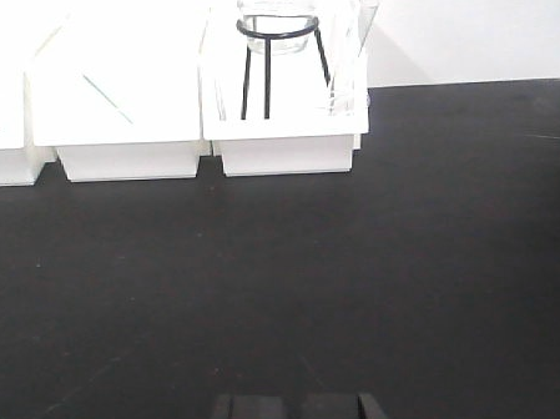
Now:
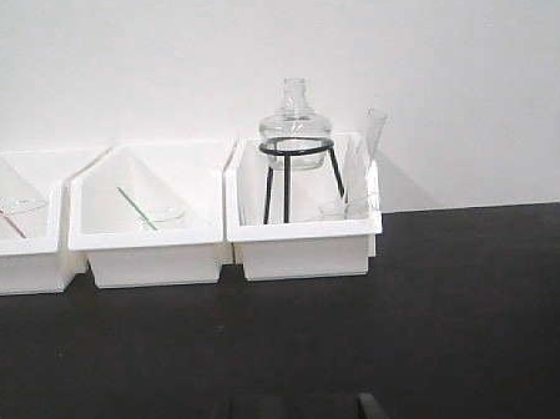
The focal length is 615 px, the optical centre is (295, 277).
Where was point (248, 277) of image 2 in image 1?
[227, 173]
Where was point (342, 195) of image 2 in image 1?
[328, 83]
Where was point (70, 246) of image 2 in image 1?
[37, 141]
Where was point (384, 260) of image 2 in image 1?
[369, 151]
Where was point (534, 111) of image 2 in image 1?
out of view
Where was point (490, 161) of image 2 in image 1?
[487, 32]
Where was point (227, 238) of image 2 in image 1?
[204, 137]
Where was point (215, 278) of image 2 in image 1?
[193, 173]
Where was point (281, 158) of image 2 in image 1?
[261, 41]
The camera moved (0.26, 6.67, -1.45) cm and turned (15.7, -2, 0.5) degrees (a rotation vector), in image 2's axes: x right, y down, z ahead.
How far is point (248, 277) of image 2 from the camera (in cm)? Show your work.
Match in image 1: (227, 173)
Lens distortion: small
Corrected for the turn = (227, 173) rotated by (-15.7, 2, -0.5) degrees = (249, 343)
Disparity in y = 343 - 277 = 66 px
Pixels from centre = 343 - 277 = 66 px
Depth = (focal length · move down - pixels from centre · move ahead) / disparity = (615 · 6.67 - 66 · (-1.45)) / 66 = (4102.05 - (-95.7)) / 66 = 4197.75 / 66 = 63.6 cm
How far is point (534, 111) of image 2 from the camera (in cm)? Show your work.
Match in image 1: out of view, so can't triangulate
Estimated depth ≈ 78.1 cm
